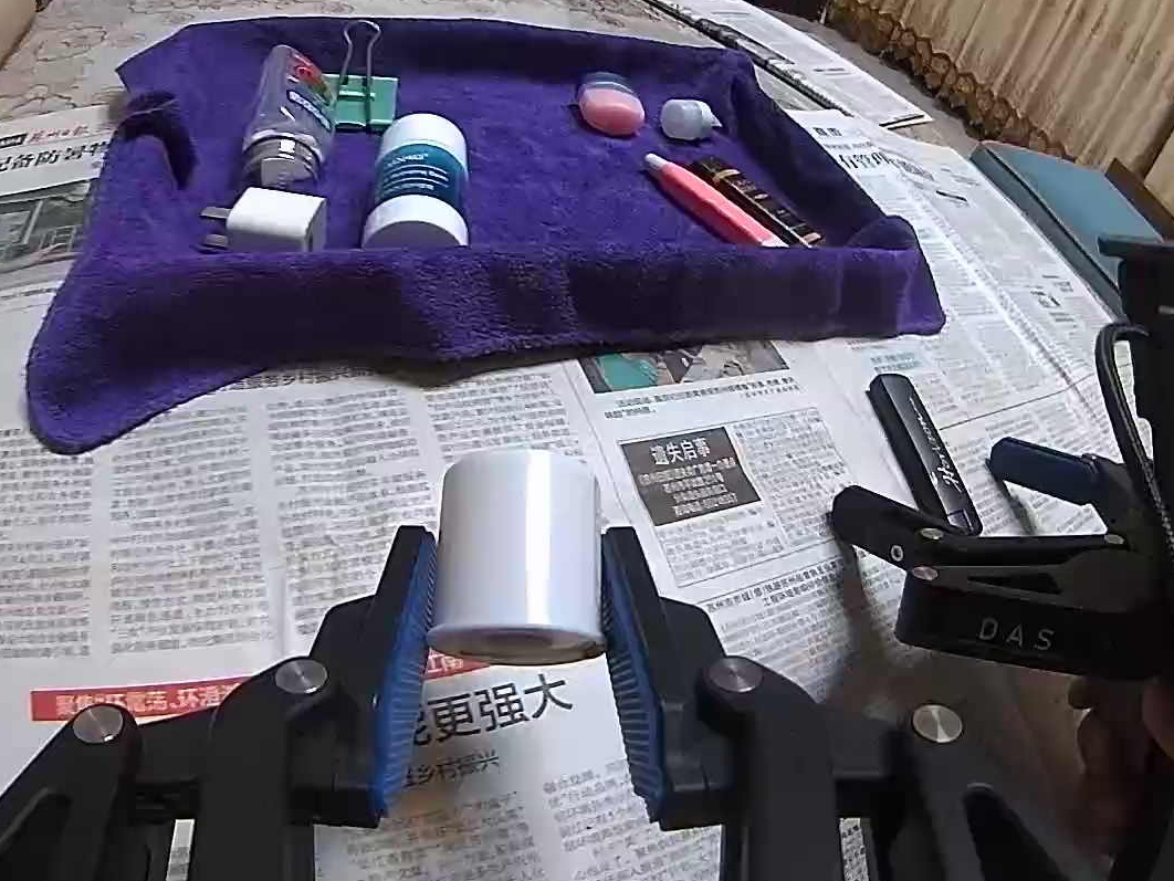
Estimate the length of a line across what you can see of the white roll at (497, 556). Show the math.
True size ≈ 2.6 cm
Edges: (438, 556), (598, 556)
Size in the image = 598 − 438 = 160 px
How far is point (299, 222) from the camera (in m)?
0.209
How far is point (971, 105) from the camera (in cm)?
199.0
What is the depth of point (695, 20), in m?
0.548
